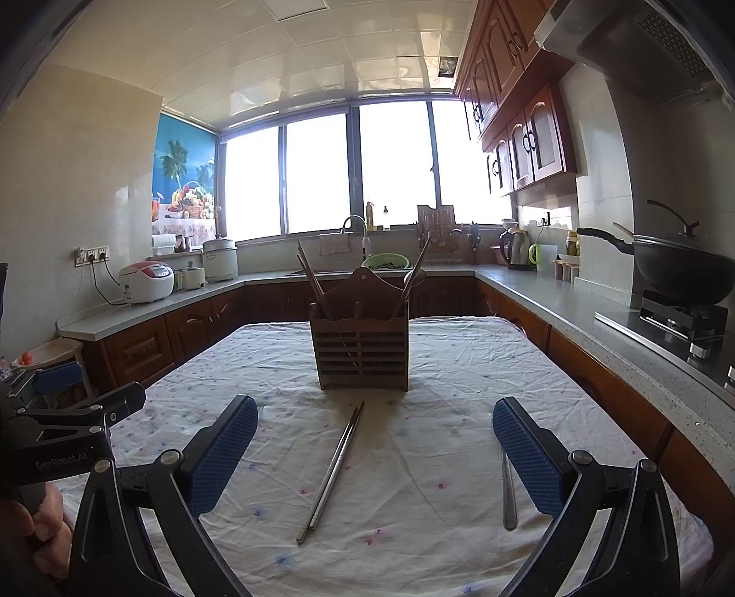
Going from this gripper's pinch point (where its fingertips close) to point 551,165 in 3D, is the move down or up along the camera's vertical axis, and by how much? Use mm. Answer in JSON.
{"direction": "up", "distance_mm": 672}

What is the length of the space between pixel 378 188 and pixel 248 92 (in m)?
1.43

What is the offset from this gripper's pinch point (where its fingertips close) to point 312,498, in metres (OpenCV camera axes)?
(-0.059, 0.139, 0.097)

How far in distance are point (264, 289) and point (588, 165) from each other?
1.83 m

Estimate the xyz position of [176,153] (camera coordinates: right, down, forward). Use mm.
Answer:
(-1618, -1336, 1616)

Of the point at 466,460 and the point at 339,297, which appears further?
the point at 339,297

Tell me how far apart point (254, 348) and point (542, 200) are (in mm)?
1893

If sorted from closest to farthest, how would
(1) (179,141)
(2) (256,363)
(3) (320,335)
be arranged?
(3) (320,335), (2) (256,363), (1) (179,141)

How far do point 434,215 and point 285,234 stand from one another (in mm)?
1299

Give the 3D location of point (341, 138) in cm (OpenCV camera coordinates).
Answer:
(-27.9, -154.6, 212.3)

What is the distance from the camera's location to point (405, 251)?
2.06m

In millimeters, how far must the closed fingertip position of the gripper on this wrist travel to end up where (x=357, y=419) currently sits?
252

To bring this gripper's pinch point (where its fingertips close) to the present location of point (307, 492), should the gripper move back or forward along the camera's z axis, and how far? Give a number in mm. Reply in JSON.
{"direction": "forward", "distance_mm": 105}

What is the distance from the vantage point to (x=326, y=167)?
2208mm

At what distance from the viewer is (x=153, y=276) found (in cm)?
110.2

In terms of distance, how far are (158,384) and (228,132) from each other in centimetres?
279.6

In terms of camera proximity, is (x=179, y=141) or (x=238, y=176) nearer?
(x=179, y=141)

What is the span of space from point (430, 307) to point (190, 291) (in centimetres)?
142.3

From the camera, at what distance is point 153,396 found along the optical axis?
0.39m

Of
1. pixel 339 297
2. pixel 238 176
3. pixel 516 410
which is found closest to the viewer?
pixel 516 410

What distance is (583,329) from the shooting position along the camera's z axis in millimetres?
466

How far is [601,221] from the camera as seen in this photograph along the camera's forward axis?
2.285ft

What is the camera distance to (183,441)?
290mm

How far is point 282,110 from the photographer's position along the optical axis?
6.684 feet

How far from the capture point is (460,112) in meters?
1.90

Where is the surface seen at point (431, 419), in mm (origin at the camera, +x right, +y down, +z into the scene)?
(77, 136, 350)

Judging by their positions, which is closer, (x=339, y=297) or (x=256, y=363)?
(x=339, y=297)
